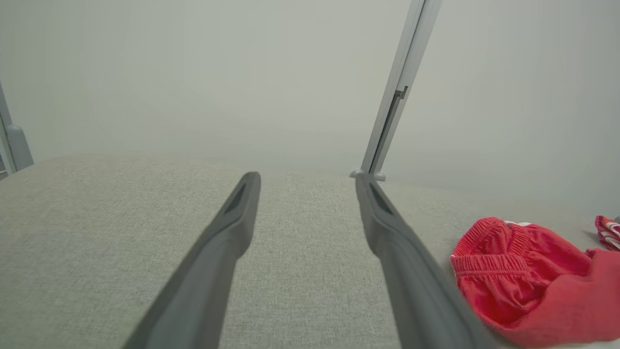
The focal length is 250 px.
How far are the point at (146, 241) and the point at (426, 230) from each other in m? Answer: 0.323 metres
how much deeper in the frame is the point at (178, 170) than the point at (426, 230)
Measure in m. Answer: 0.050 metres
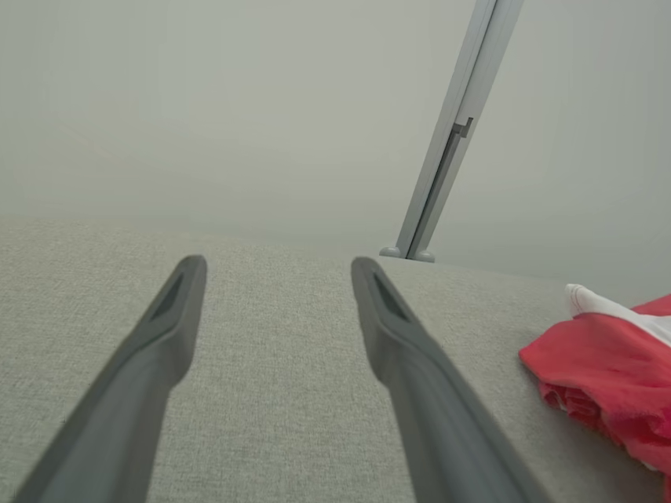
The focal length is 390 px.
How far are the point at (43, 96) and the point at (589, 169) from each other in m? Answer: 0.962 metres
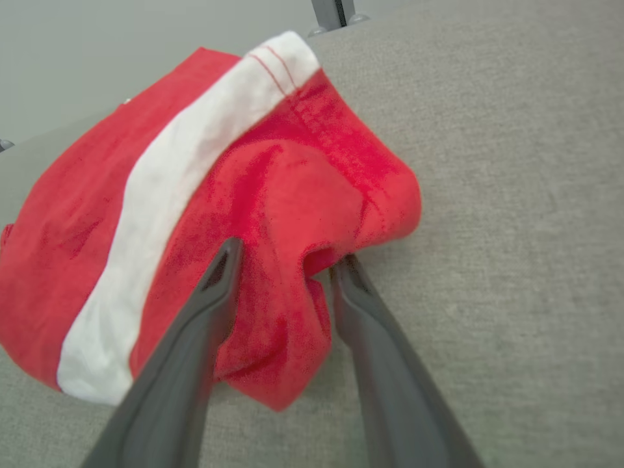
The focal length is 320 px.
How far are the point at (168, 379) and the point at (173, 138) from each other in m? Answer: 0.084 metres
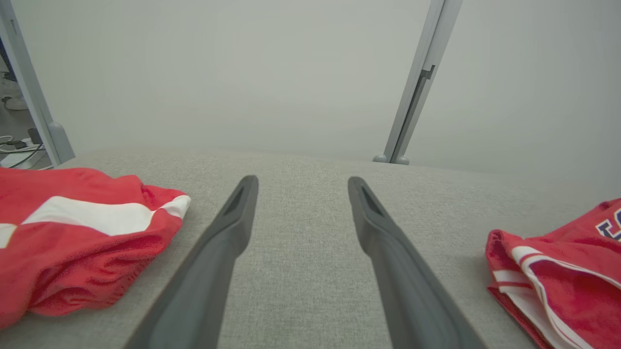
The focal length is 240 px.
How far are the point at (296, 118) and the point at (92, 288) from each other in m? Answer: 0.563 metres
